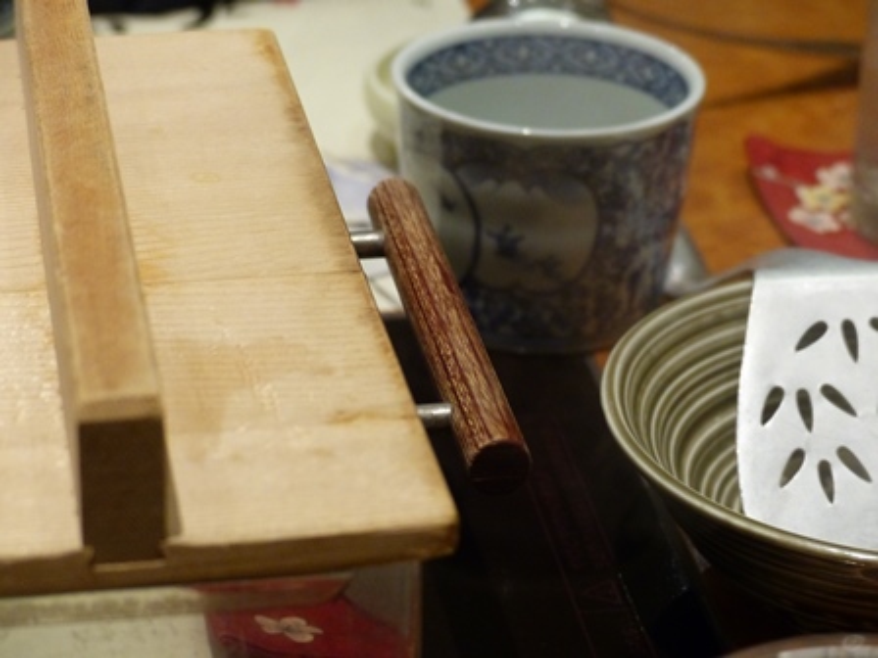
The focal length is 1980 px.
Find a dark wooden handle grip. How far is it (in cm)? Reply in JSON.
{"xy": [451, 339], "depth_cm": 38.8}
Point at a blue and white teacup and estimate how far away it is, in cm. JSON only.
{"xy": [549, 169], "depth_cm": 48.5}
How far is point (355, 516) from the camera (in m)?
0.343
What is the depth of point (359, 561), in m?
0.346
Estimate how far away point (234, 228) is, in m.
0.395
